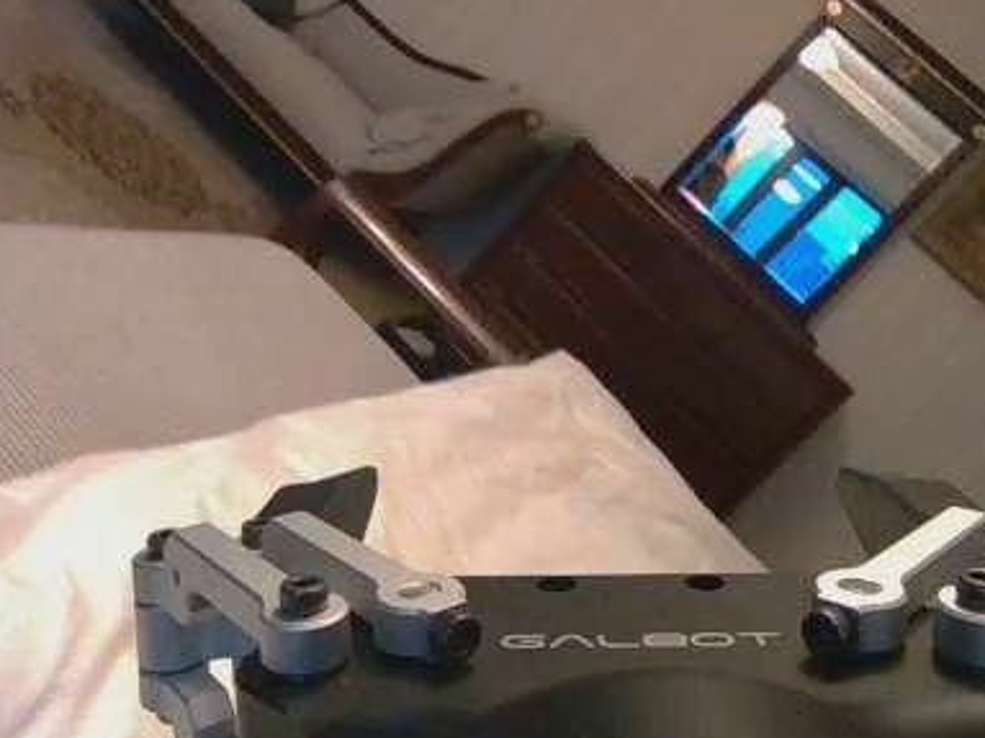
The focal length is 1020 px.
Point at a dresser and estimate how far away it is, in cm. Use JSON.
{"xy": [605, 273], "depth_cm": 319.6}
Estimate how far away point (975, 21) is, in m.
3.436
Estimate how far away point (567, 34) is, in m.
3.736
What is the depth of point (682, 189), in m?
3.593
